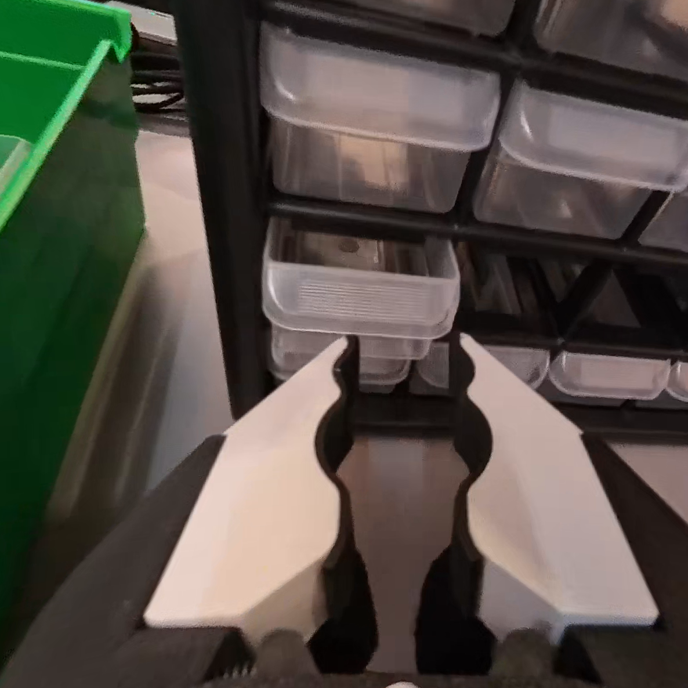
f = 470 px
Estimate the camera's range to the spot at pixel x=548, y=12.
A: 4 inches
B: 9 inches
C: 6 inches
A
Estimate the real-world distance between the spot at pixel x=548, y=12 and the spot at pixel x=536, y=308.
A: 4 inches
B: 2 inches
A
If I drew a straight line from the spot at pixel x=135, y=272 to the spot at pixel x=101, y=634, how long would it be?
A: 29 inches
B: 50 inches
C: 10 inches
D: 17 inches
C
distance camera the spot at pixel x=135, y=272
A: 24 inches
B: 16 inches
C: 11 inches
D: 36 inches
C
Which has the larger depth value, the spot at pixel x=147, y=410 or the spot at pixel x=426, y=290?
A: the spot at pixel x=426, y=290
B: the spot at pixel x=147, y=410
B
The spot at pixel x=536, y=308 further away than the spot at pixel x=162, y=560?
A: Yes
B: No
A
